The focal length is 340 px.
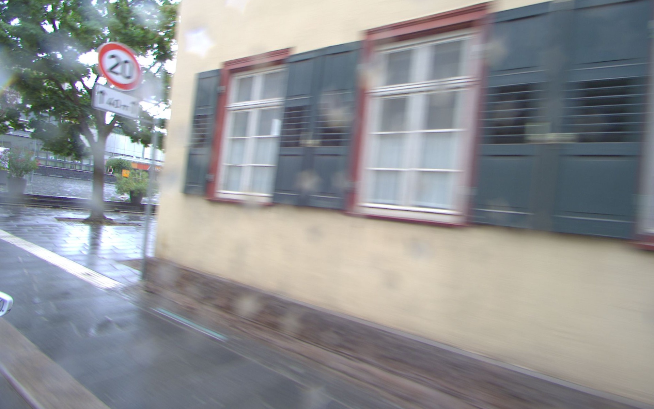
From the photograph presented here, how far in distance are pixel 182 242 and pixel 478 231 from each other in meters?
3.49

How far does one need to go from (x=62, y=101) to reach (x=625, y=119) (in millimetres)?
14497

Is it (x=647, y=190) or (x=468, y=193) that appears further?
(x=468, y=193)

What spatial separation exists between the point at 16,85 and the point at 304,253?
11.9 m

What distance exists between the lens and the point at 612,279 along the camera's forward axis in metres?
2.05

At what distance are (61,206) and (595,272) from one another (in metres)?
16.6

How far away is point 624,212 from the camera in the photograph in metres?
2.01

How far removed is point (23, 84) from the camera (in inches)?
394

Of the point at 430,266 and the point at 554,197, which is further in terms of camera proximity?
the point at 430,266

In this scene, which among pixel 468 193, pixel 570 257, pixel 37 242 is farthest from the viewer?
pixel 37 242

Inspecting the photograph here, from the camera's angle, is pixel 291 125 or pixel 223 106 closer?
pixel 291 125

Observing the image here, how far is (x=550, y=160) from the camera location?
2217 millimetres

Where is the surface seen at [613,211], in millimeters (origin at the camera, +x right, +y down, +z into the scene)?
(1717, -14, 2027)

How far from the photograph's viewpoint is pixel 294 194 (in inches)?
131

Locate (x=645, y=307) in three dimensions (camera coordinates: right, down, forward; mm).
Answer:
(1851, 527, 1962)

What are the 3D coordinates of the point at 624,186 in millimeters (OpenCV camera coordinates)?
(1756, -156, 1993)

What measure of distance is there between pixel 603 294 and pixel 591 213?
0.48 meters

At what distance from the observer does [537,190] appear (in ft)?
7.32

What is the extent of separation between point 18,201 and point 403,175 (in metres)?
15.7

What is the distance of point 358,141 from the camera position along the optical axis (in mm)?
3064

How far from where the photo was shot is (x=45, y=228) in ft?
27.9

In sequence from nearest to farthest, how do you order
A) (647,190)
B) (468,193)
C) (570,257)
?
1. (647,190)
2. (570,257)
3. (468,193)

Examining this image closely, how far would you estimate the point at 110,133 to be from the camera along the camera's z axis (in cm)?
1073
